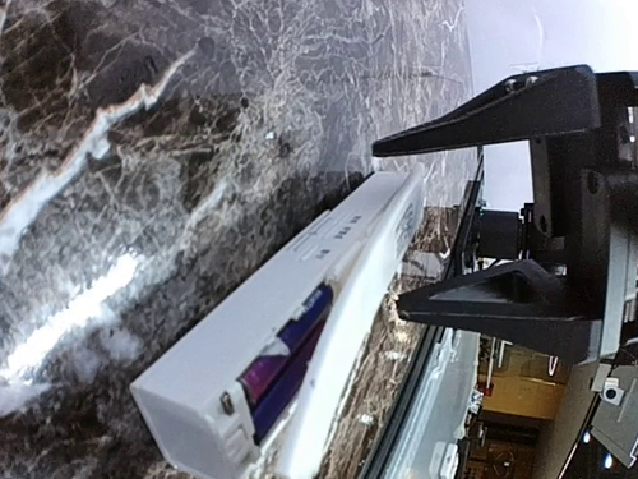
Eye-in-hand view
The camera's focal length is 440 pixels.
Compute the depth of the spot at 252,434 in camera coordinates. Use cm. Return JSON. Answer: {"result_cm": 8.9}
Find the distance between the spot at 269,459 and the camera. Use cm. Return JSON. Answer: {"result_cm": 14.3}
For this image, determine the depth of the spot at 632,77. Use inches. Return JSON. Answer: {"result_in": 4.4}
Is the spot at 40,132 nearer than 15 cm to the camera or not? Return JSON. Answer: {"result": true}
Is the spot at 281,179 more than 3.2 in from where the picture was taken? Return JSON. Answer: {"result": true}
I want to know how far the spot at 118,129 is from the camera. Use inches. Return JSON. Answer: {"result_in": 3.2}
